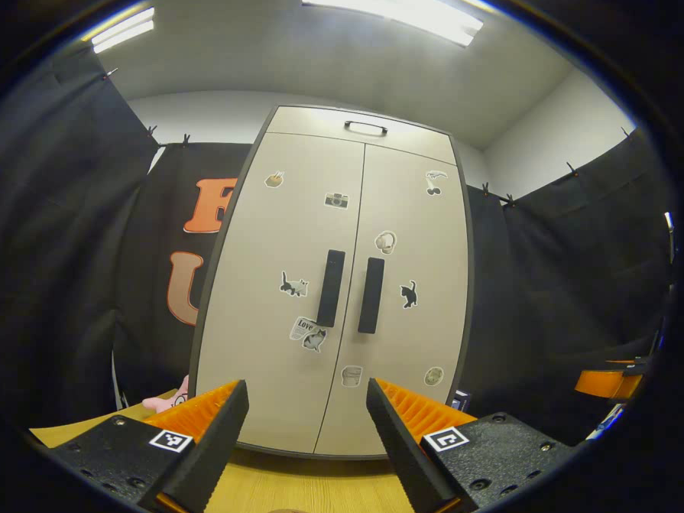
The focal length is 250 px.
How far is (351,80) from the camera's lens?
58.39 inches

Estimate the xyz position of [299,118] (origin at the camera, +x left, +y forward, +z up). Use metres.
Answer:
(0.110, 0.604, 0.459)

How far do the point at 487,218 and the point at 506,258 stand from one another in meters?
0.261

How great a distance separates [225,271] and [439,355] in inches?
19.25

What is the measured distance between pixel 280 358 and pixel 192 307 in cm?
60.2

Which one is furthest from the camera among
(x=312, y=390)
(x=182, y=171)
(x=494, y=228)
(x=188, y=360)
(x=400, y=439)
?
(x=494, y=228)

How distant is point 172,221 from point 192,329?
52.1cm

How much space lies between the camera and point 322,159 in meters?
0.558

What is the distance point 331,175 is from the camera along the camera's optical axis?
0.545m

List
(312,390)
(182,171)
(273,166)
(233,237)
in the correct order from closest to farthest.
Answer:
(312,390), (233,237), (273,166), (182,171)

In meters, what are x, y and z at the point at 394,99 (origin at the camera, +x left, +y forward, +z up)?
(-0.500, 1.640, 1.496)

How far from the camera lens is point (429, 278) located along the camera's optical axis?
504mm

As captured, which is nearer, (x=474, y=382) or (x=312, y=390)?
(x=312, y=390)

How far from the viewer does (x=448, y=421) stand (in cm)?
8.2

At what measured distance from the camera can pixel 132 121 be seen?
1.972 ft

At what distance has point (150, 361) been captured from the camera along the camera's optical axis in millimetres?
678

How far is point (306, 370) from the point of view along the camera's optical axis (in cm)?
40.9

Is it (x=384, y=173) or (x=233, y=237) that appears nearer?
(x=233, y=237)

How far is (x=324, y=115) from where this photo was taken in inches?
24.47

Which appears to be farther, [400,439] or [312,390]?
[312,390]

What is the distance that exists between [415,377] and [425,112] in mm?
2214

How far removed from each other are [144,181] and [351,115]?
0.978m

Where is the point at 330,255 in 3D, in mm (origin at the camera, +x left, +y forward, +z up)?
(21, 446, 2)
